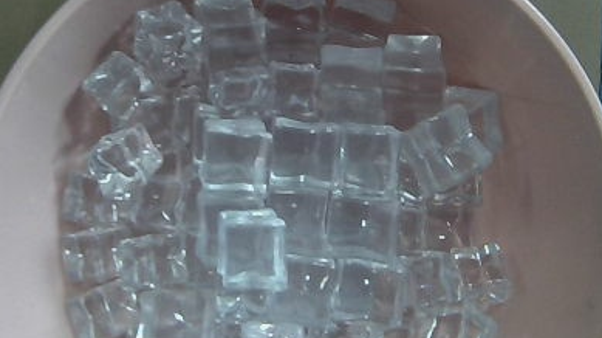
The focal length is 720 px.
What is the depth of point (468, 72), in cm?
26.5
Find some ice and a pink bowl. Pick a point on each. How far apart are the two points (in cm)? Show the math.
Ice: pixel (251, 233), depth ≈ 25.4 cm
Pink bowl: pixel (554, 186), depth ≈ 25.0 cm
Gap across the image ≈ 10.7 cm
Depth gap = 25.4 - 25.0 = 0.4 cm
Straight-line distance = √(gap across the image² + depth gap²) = √(10.7² + 0.4²) = 10.7 cm
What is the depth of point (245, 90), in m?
0.26
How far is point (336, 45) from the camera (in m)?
0.26
